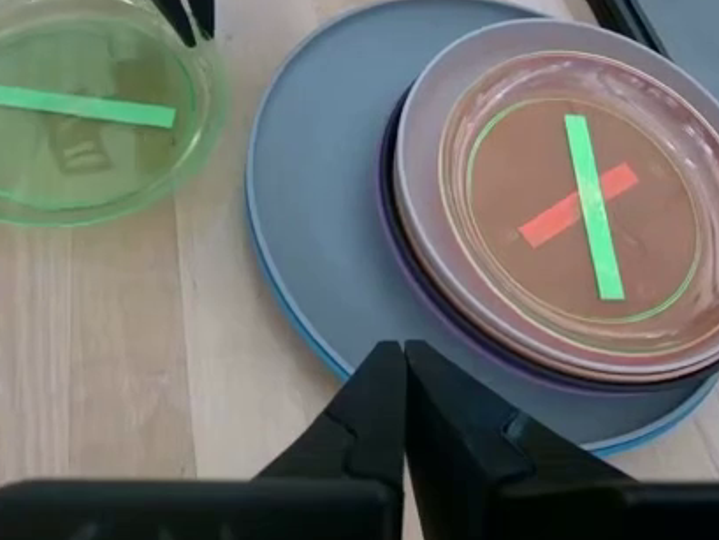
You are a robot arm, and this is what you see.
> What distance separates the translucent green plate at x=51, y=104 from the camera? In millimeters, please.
285 mm
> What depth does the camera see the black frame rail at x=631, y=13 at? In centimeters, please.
39.6 cm
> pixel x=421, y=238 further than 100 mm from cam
yes
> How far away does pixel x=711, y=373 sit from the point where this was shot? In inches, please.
9.6 in
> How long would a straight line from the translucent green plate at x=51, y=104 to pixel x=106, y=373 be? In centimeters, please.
14.8 cm
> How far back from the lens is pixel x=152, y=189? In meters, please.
0.275 m
